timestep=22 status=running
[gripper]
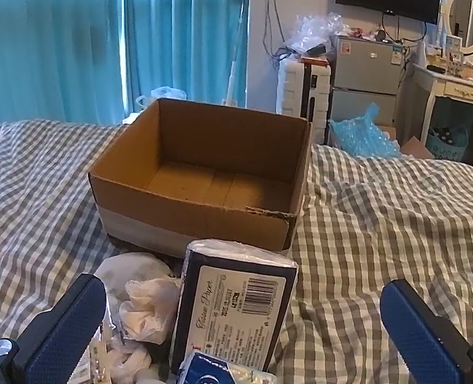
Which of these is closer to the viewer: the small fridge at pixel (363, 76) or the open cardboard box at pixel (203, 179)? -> It looks like the open cardboard box is nearer.
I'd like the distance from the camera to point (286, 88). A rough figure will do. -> 1.7 m from the camera.
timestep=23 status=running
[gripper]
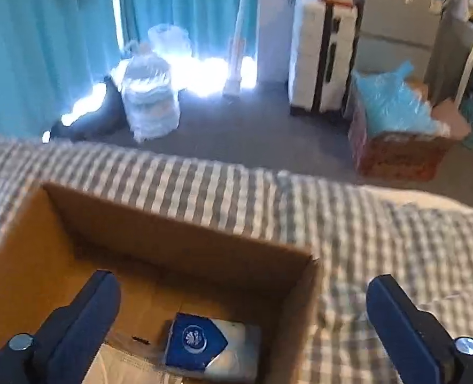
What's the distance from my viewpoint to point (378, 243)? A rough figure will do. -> That's 0.3 m.
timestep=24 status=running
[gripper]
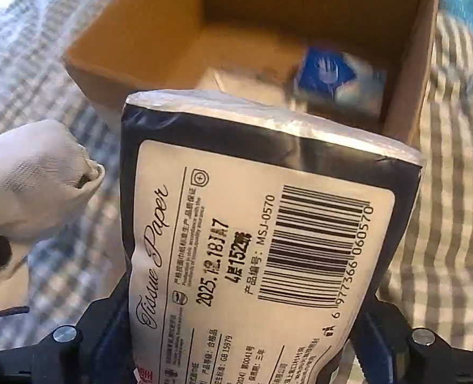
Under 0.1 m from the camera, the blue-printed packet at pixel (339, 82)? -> no
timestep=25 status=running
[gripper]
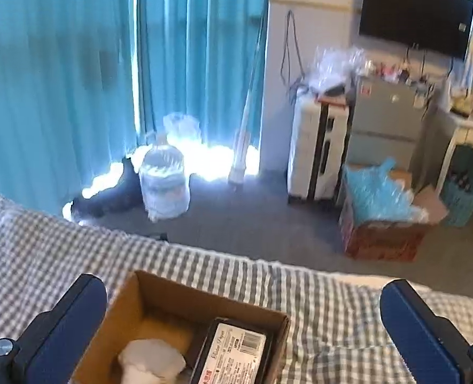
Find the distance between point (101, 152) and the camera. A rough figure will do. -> About 1.9 m from the camera.
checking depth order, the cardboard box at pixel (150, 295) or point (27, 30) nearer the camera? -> It's the cardboard box at pixel (150, 295).
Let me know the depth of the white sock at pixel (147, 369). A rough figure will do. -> Estimated at 0.4 m.
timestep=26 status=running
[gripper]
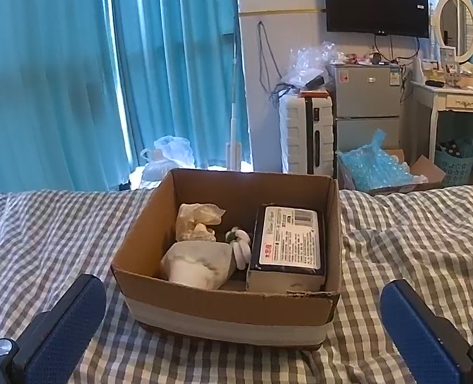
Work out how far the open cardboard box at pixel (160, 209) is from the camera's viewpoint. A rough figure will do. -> Its depth is about 0.4 m.
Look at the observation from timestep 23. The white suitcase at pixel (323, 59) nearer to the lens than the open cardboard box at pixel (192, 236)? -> no
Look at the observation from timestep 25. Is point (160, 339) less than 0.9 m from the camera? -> yes
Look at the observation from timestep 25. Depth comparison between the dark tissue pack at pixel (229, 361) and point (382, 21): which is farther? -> The farther one is point (382, 21).
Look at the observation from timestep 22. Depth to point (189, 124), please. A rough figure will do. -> Point (189, 124) sits about 0.5 m away.
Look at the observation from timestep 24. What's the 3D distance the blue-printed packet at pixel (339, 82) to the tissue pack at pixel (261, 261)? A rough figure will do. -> They're about 0.2 m apart.
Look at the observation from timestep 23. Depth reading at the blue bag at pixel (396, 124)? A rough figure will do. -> The blue bag at pixel (396, 124) sits about 1.1 m away.
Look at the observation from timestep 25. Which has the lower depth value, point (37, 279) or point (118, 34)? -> The closer one is point (37, 279).
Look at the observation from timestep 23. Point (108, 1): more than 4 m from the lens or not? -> no
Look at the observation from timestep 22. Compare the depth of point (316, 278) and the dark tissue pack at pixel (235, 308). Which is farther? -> Farther: point (316, 278)
